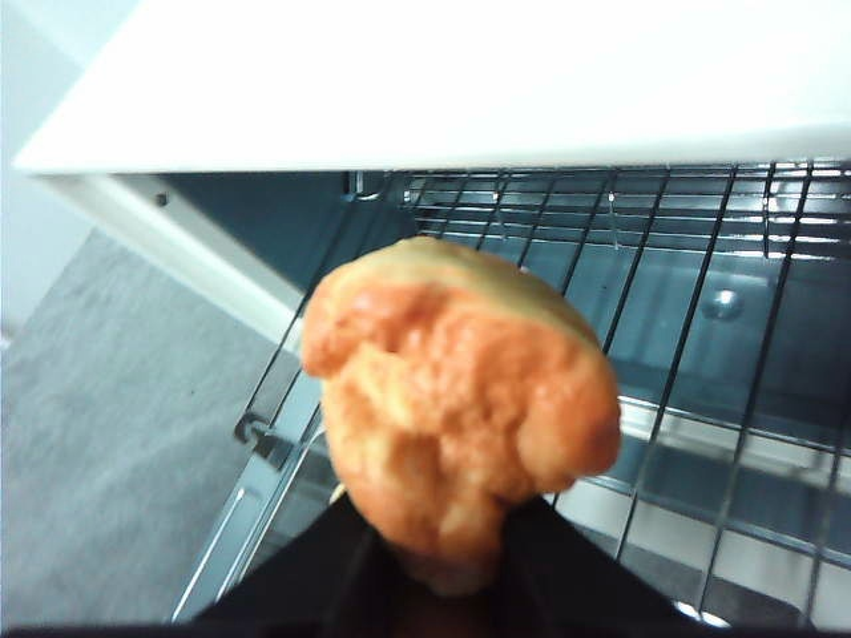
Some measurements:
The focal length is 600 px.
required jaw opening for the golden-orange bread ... 4.6 cm
